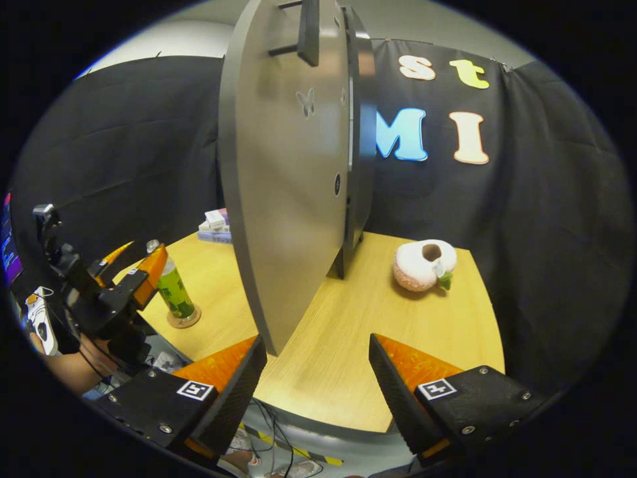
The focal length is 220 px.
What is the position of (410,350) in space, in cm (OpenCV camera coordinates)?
(5.7, 7.7, 10.5)

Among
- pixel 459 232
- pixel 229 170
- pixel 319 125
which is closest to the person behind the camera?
pixel 229 170

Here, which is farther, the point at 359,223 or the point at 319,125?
the point at 359,223

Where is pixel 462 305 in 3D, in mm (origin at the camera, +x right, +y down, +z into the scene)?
(358, 185, 415)

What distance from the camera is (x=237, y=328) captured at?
379mm

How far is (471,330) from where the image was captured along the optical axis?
13.18 inches

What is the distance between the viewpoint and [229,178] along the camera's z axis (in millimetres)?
120

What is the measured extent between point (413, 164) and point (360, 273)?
1.831 feet

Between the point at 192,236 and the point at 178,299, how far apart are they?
53.9 centimetres

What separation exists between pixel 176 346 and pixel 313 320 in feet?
1.000

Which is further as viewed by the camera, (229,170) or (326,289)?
(326,289)

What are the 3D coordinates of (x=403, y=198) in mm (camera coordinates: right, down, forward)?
(350, -190, 815)

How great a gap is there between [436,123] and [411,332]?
0.879 meters

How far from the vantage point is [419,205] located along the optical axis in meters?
0.805

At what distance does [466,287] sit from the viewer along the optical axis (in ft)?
1.574

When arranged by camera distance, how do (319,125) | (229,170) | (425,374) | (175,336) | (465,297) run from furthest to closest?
(465,297) > (175,336) > (319,125) > (229,170) > (425,374)

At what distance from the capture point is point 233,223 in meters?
0.136

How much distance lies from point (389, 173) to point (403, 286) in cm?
54.2

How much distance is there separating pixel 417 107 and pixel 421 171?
33.1 centimetres

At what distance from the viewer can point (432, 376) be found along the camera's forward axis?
0.238ft

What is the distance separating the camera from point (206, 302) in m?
0.447

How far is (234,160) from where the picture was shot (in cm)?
11.4

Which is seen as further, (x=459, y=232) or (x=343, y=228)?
(x=459, y=232)
